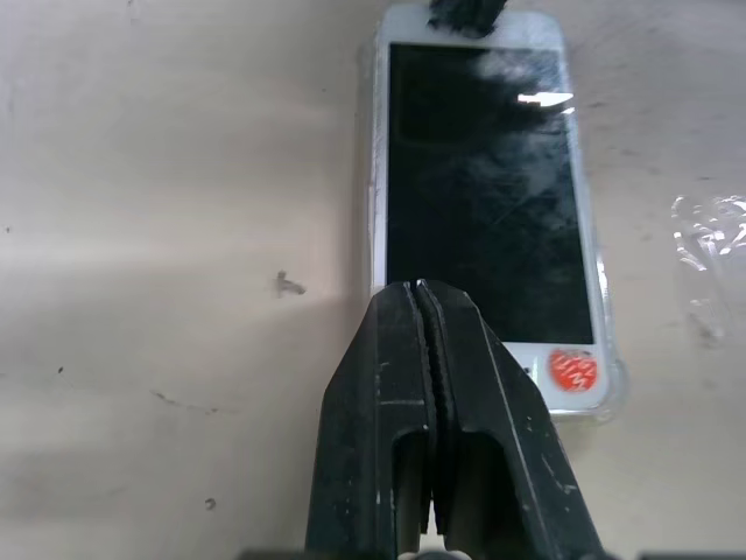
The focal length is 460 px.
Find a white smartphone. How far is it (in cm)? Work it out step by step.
Position in the image: (480, 197)
Edges: (367, 229), (588, 195)
Size in pixels = √((588 - 367)² + (229 - 195)²) = 224 px
Real size ≈ 5.9 cm
Distance from the camera = focal length × real size / size in pixels = 460 × 5.9 / 224 = 12.1 cm
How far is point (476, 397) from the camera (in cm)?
6.3
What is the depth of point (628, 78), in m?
0.150
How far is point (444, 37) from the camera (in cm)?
13.5
